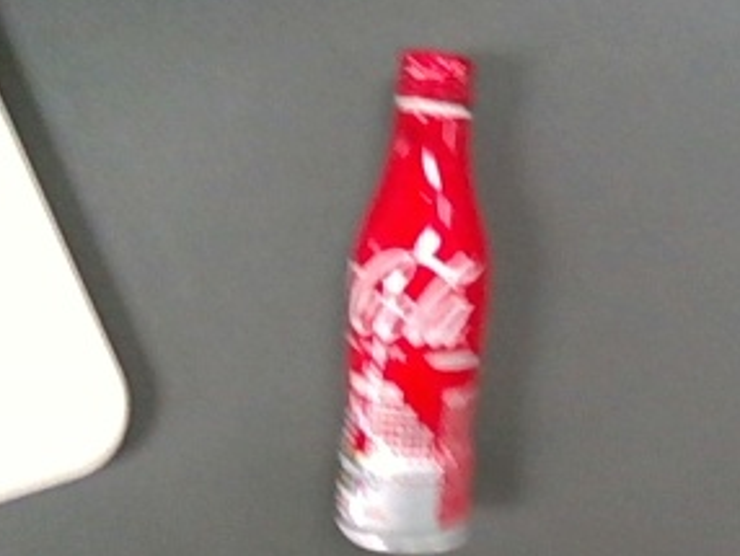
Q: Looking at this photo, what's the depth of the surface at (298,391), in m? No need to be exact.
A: Around 0.43 m.
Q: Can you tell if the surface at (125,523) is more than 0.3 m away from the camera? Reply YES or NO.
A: YES
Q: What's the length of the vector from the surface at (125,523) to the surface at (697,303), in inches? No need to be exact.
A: About 10 in, straight-line.
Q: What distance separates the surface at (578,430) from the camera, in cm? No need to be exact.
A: Its depth is about 41 cm.
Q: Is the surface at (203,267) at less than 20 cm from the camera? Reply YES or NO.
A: NO
